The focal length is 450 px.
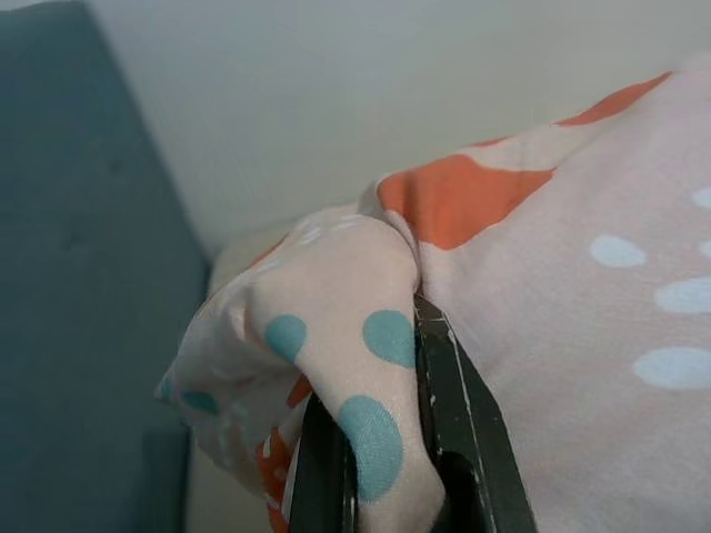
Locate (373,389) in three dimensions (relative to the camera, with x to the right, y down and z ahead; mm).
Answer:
(2, 19, 70)

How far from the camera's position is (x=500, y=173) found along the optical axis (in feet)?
0.40

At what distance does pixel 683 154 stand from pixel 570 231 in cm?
4.2

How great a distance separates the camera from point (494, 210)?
11.7 cm

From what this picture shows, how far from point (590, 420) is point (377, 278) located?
0.05 metres

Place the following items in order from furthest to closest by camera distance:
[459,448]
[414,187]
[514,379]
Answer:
[414,187], [514,379], [459,448]

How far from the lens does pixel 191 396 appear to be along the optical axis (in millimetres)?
138

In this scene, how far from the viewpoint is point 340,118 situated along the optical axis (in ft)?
2.77

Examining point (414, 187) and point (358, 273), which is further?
point (414, 187)

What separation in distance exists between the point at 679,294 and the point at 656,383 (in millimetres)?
23

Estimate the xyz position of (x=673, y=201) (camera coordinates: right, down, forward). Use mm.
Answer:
(77, -16, 111)

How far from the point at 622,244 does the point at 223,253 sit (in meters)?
0.87

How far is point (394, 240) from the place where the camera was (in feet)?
0.34

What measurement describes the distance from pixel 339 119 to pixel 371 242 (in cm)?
79.1

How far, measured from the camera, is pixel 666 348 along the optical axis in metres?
0.09

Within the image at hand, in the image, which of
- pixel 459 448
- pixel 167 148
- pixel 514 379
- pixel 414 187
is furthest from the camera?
pixel 167 148

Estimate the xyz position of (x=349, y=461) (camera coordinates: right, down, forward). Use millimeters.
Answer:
(-1, 28, 65)

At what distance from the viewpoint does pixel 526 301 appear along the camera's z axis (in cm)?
10.0

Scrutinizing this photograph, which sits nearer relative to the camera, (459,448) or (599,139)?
(459,448)

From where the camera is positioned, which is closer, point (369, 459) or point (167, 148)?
point (369, 459)

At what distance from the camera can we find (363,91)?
0.83 meters

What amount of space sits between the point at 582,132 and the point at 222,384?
0.412 feet

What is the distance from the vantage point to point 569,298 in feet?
0.32
